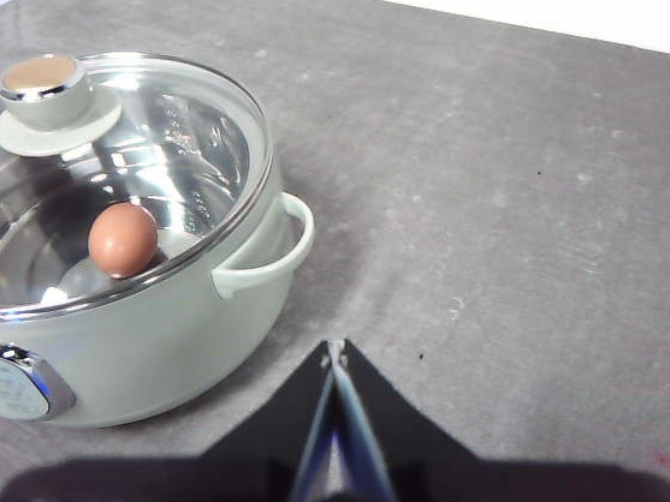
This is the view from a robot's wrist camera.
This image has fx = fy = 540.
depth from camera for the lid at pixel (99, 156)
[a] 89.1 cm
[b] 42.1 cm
b
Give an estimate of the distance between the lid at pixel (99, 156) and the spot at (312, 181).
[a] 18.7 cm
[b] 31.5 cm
a
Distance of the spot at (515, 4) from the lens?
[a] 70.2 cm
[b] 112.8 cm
a
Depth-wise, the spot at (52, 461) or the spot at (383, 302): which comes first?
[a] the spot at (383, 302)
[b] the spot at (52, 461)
b
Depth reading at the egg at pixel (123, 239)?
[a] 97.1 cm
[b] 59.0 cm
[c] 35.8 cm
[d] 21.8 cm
c
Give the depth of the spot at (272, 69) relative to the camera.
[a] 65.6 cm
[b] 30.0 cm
a
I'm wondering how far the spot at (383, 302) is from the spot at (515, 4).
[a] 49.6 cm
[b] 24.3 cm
a
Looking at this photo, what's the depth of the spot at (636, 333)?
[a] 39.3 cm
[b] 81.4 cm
a
